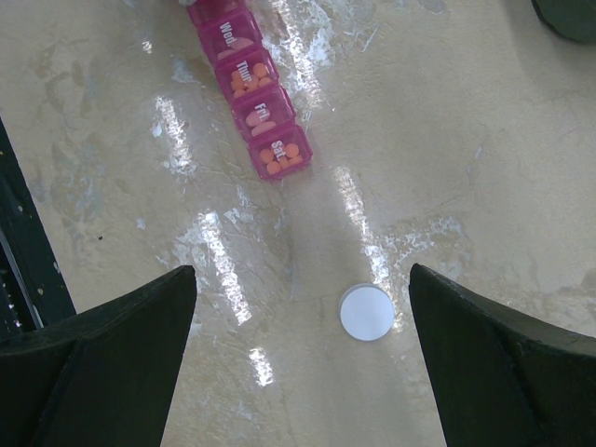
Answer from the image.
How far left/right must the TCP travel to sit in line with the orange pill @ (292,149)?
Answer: left: 0.7 cm
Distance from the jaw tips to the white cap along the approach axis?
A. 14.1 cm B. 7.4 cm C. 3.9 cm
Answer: C
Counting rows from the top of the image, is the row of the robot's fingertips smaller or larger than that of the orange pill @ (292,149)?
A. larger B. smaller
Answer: A
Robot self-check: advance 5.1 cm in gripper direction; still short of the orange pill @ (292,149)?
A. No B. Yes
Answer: B
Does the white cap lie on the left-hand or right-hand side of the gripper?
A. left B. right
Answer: B
